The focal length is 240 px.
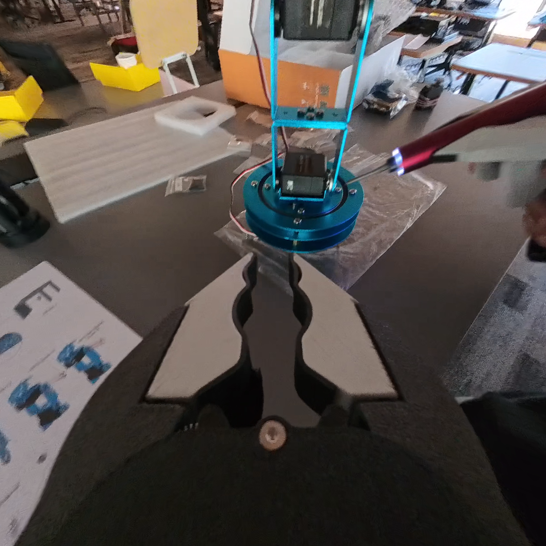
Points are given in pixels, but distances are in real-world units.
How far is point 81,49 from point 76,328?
22.179 feet

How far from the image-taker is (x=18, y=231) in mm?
301

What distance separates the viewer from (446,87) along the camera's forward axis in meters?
3.430

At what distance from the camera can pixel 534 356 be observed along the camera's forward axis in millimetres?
1226

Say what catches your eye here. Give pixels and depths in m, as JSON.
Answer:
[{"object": "instruction sheet", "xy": [35, 364], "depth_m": 0.219}, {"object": "desk", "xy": [144, 239], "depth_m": 0.313}]

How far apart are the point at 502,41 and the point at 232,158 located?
6.244 meters

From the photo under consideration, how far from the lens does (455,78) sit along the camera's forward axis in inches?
132.59

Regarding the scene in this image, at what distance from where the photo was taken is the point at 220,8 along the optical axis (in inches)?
200.66

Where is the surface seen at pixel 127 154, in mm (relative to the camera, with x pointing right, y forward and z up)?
(-252, 431, 205)

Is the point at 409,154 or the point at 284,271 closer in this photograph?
the point at 409,154

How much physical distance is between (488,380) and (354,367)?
1.584m

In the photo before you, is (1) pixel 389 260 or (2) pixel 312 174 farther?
(1) pixel 389 260

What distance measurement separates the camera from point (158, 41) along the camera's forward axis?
105.3 cm

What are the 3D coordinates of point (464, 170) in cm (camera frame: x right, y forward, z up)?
(30.9, 38.9, 16.3)

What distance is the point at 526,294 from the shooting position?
1.453m

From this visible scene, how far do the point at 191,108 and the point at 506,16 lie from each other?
421.7cm

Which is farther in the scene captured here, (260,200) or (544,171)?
(260,200)

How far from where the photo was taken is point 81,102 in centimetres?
128.2
